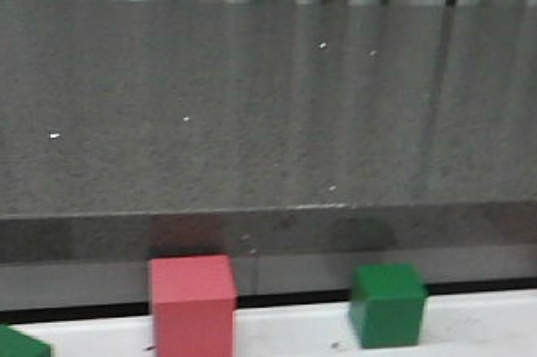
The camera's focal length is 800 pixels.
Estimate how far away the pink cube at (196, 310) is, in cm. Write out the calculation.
Physical size ~ 5.8 cm
Endpoints: (153, 313), (235, 308)
Size in pixels = sqrt((235 - 153)**2 + (313 - 308)**2) = 82 px
Distance = focal length * physical size / size in pixels = 800 * 5.8 / 82 = 56.6 cm
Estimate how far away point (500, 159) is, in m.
0.734
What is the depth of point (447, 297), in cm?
70.7
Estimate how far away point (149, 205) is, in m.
0.616
